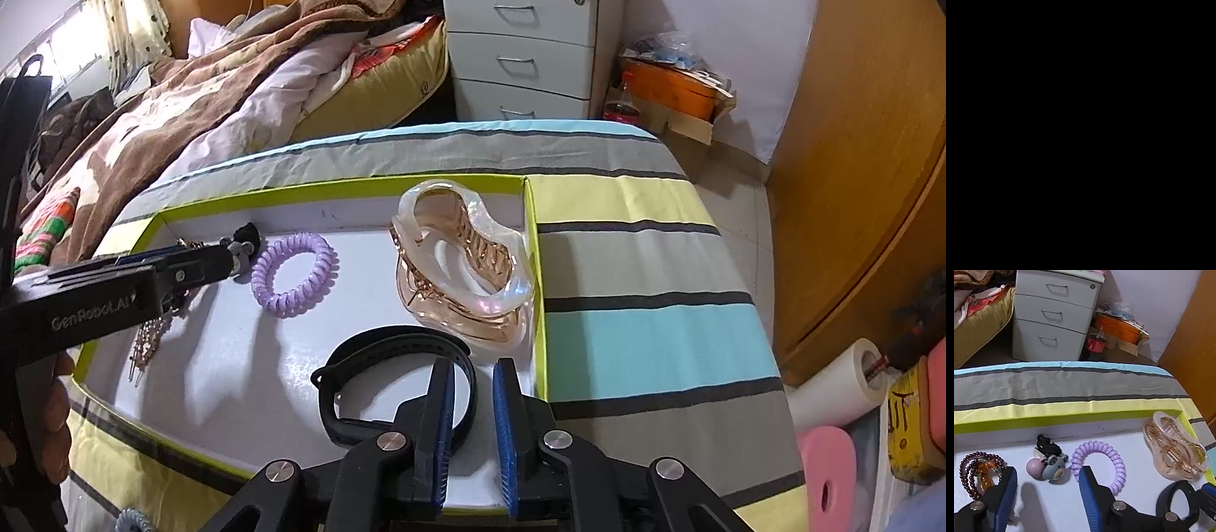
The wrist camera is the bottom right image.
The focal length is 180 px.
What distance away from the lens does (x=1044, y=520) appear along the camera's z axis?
110 mm

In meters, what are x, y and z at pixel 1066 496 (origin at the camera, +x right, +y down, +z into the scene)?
(-0.012, 0.075, 0.129)

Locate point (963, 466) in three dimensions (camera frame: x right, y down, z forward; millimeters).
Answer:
(-95, 51, 112)

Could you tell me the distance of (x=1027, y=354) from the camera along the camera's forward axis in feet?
3.147

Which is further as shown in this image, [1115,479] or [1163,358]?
[1163,358]

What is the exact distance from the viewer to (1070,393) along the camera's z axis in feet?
0.690

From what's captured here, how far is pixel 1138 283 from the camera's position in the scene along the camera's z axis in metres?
1.007

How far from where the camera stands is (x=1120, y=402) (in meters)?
0.228

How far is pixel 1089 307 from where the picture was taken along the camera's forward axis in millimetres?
757

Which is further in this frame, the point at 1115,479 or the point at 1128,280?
the point at 1128,280

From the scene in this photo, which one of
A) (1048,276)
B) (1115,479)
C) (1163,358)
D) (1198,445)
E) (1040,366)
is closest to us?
(1115,479)

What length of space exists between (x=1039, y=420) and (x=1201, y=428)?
27.5 cm

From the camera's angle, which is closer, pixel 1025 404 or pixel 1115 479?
pixel 1115 479

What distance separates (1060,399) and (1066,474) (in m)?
0.086

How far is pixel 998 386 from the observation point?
0.183 meters

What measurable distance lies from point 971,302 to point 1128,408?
741 millimetres

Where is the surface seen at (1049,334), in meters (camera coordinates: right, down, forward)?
(-0.169, -0.344, 0.871)

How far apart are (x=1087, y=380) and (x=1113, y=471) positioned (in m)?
0.121

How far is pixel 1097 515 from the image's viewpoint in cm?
6.9

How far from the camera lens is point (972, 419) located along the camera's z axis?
0.147 meters

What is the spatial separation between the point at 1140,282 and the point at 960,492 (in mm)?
1356

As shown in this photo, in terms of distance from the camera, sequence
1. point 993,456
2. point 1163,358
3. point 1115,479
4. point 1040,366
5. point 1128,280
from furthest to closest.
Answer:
point 1163,358 → point 1128,280 → point 1040,366 → point 1115,479 → point 993,456

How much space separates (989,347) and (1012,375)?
970 mm
